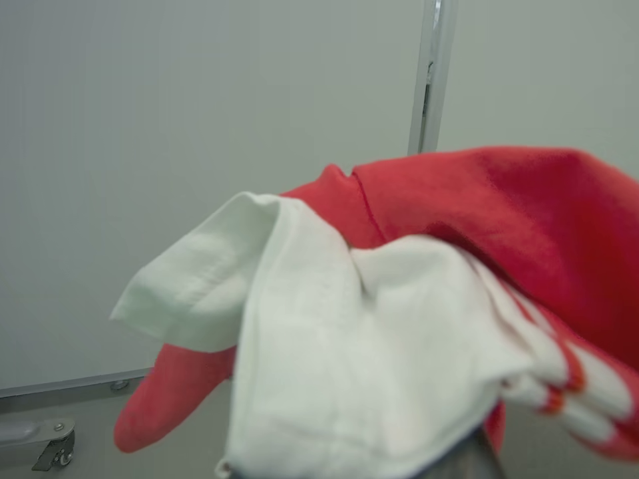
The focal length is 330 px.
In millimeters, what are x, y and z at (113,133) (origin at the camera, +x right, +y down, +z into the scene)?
(-351, -182, 590)

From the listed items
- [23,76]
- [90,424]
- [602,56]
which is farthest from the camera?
[602,56]

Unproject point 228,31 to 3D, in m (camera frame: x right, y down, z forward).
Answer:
(-0.159, -0.367, 0.581)

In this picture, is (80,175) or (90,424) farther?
(90,424)

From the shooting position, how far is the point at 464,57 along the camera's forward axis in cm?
71.4

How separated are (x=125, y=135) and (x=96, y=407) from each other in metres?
0.587

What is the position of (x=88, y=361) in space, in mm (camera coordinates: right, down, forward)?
(-472, 251, 719)

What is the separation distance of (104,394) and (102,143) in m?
0.563

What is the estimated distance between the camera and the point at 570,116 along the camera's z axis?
85.2 cm

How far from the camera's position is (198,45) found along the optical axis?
0.576 meters

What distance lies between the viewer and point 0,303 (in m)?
0.634

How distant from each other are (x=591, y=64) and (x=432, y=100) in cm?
53.7

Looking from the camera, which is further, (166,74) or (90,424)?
(90,424)

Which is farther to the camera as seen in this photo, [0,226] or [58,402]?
[58,402]

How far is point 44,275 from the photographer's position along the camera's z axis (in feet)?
2.097

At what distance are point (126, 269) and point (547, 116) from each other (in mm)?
1091

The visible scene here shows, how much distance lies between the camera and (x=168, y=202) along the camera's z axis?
65.4cm

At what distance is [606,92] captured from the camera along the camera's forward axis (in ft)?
2.827

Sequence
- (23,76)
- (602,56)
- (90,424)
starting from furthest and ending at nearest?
(602,56)
(90,424)
(23,76)

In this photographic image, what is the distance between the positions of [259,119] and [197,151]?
0.131 meters

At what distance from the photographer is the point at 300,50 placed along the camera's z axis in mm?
623

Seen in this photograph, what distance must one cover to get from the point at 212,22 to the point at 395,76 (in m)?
0.369

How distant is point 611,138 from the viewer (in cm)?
92.8
